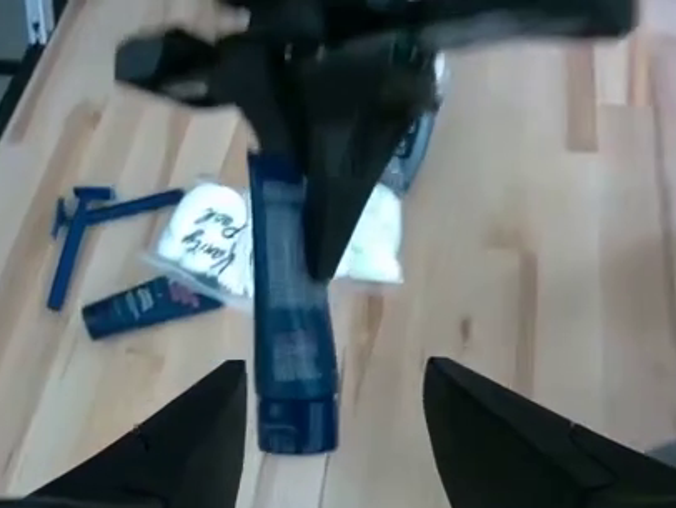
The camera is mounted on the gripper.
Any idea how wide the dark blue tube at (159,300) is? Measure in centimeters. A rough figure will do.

3

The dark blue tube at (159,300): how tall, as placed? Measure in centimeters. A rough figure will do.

3

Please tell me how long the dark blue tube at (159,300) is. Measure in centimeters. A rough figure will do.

8

